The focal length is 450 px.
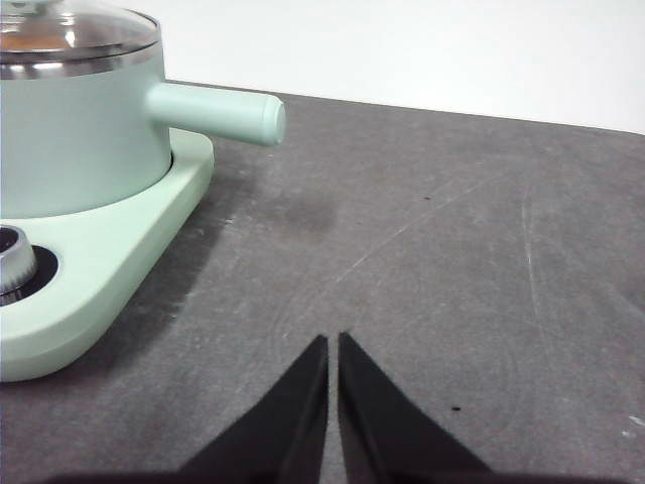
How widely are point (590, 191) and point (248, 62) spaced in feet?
1.640

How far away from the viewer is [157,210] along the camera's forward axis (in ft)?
0.944

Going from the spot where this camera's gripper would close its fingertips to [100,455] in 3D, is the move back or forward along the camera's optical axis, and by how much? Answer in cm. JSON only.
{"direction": "forward", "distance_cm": 8.8}

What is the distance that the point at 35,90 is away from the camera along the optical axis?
0.232 m

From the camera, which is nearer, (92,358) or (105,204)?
(92,358)

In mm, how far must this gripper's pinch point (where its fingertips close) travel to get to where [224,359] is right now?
159

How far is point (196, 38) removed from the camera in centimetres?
68.0

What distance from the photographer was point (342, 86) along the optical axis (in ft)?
2.288

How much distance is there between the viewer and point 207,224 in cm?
37.9

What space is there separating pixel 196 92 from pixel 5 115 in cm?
10.2

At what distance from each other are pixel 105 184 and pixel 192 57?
0.487 m

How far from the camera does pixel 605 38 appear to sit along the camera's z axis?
0.633 metres

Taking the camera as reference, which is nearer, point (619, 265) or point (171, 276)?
point (171, 276)

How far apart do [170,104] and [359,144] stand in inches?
12.11

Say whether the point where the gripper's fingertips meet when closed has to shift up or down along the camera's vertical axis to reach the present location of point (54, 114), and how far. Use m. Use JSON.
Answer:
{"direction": "up", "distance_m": 0.097}

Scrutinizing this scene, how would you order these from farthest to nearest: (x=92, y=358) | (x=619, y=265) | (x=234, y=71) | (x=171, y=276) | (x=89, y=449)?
(x=234, y=71) > (x=619, y=265) > (x=171, y=276) > (x=92, y=358) > (x=89, y=449)

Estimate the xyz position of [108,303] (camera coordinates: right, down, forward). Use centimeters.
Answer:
(-11.3, 3.2, 23.2)

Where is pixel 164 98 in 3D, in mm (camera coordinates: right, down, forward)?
(-103, -88, 283)

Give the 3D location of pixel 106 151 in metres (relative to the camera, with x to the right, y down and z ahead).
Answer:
(-0.132, -0.052, 0.270)

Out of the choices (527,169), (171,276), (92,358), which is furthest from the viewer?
(527,169)

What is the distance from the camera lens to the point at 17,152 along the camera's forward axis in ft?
0.802

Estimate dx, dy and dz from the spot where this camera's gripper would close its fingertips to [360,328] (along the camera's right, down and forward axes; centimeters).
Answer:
(1.8, 2.8, 17.3)

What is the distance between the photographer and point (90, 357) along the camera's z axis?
256 millimetres

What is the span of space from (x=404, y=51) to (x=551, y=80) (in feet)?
0.719

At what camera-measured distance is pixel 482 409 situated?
253 millimetres

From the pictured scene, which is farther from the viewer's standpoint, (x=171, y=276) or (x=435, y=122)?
(x=435, y=122)

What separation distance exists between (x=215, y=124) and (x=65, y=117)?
8.0cm
